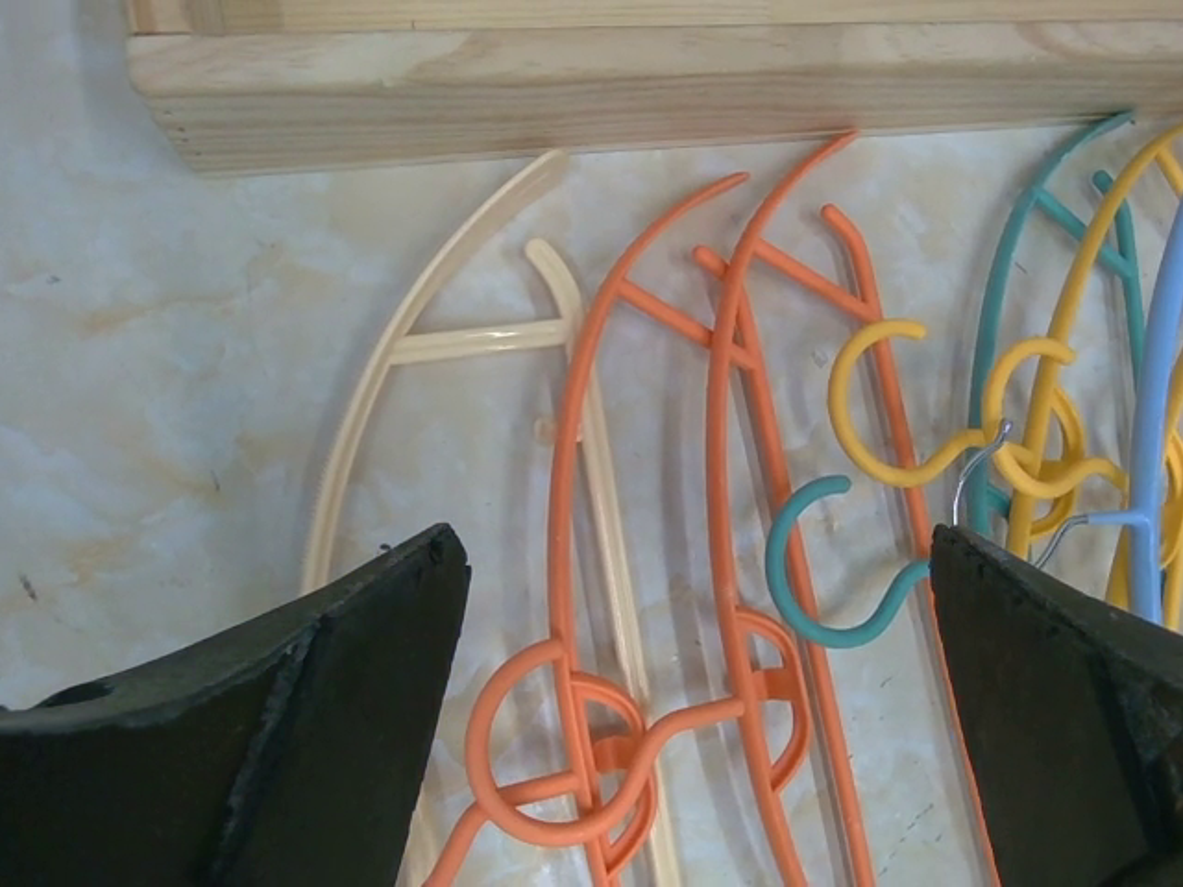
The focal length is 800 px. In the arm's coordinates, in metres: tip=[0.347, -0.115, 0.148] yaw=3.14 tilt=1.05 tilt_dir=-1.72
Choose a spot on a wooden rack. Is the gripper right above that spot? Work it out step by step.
Wooden rack: pixel (289, 84)
Where the gripper would land: (607, 560)
Error right in the picture ≈ -0.096 m
Error up in the picture ≈ 0.127 m
Picture right, in the arm's axes = (cos(yaw), sin(yaw)) = (cos(3.14), sin(3.14)) = (-1.000, 0.002)
Picture up, in the arm's axes = (-sin(yaw), cos(yaw)) = (-0.002, -1.000)
Move = error right * picture right + error up * picture up = -0.096 * (-1.000, 0.002) + 0.127 * (-0.002, -1.000) = (0.096, -0.127) m
New position = tip + move = (0.347, -0.115) + (0.096, -0.127) = (0.443, -0.242) m
Length of the move = sqrt(0.096^2 + (-0.127)^2) = 0.159 m
Lined up (within 0.02 m)? 0.159 >= 0.02, so no
